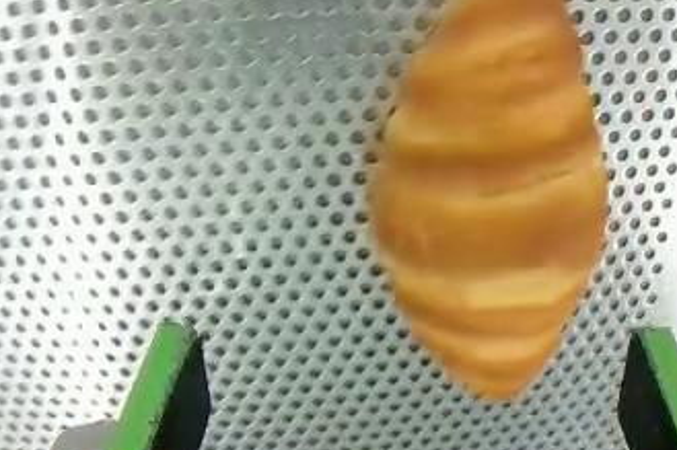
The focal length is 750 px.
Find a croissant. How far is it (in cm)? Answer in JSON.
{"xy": [496, 169], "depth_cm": 19.5}
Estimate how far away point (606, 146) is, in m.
0.246
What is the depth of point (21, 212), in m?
0.222
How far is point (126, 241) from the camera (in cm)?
23.1
